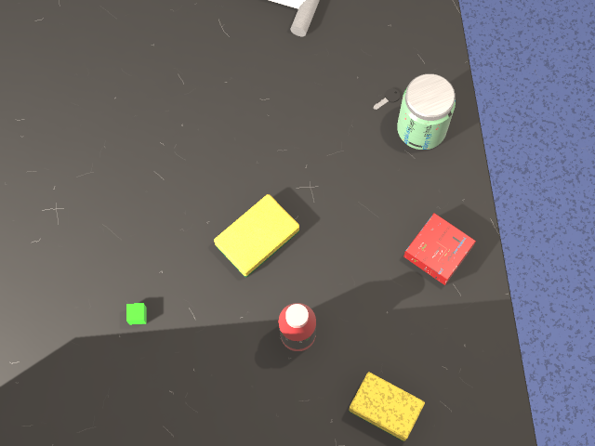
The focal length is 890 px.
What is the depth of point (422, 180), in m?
1.365
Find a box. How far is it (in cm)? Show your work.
Pixel: (439, 248)
Edges: (418, 233), (461, 263)
Apparent span = √((461 - 418)² + (263 - 233)²) = 52 px
Actual span ≈ 7.5 cm
Depth = focal length × actual span / apparent span = 890 × 7.5 / 52 = 128.4 cm
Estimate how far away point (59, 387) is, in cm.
126.3
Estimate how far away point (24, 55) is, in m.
1.451
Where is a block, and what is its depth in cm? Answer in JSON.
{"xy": [136, 313], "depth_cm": 127.3}
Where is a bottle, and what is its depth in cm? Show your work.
Pixel: (297, 326)
Edges: (279, 327), (315, 327)
Apparent span = 315 - 279 = 36 px
Actual span ≈ 4.9 cm
Depth = focal length × actual span / apparent span = 890 × 4.9 / 36 = 121.1 cm
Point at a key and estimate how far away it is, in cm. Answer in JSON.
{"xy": [389, 98], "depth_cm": 141.1}
